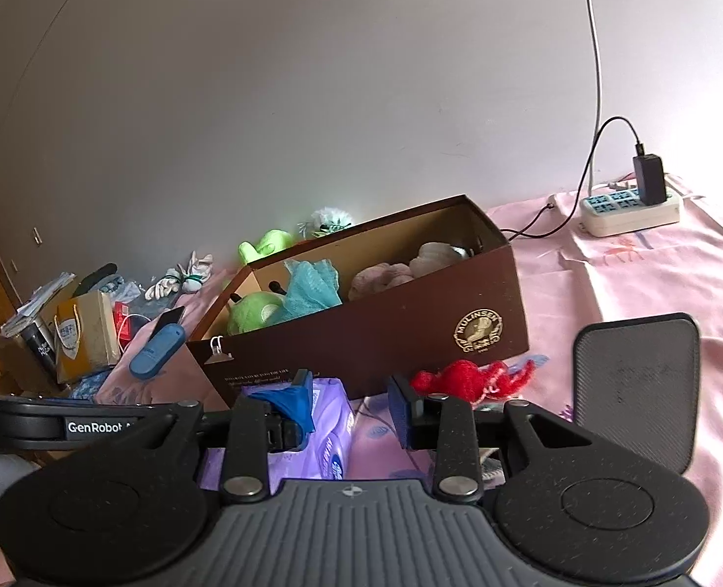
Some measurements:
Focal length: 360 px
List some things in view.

Box, soft toys, power strip, purple pack, gripper

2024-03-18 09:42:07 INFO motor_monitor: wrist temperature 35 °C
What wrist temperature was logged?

35 °C

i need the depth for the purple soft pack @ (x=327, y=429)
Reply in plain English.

Approximately 252 millimetres.

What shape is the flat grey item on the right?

Rectangle with rounded corners

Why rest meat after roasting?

Resting lets the juices settle so the meat stays moist when it is cut.

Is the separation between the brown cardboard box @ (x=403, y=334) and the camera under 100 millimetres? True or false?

False

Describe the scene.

A black gripper reaches over a surface covered with pink patterned fabric. Beyond it is a brown open box with soft items inside, with a purple pack and a fuzzy red item in front. A white power strip with a black plug sits to the right, and assorted clutter is on the left, against a plain wall.

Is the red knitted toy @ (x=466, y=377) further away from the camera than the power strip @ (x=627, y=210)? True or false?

False

